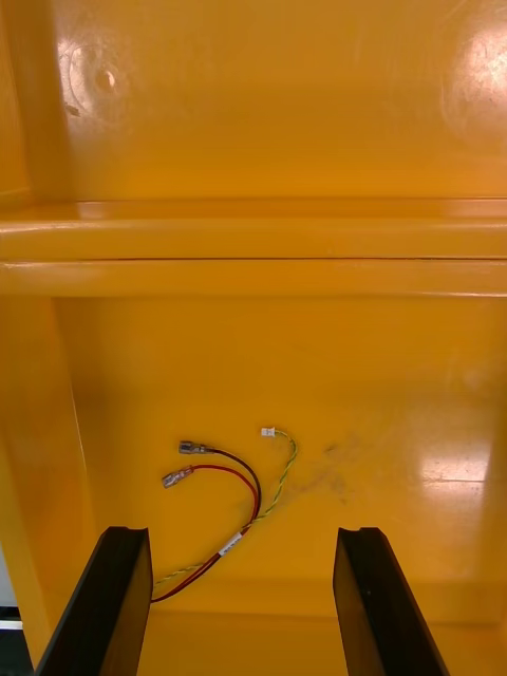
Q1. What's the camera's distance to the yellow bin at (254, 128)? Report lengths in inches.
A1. Its depth is about 8.0 in.

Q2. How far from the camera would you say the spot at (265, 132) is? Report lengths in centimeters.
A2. That's 20.3 cm.

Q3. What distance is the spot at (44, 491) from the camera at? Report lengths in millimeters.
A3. Depth: 231 mm.

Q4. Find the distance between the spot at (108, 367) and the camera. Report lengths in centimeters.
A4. Close to 24.9 cm.

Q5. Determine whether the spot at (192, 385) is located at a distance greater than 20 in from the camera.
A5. no

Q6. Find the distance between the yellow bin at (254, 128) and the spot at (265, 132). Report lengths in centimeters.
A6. Around 0.6 cm.

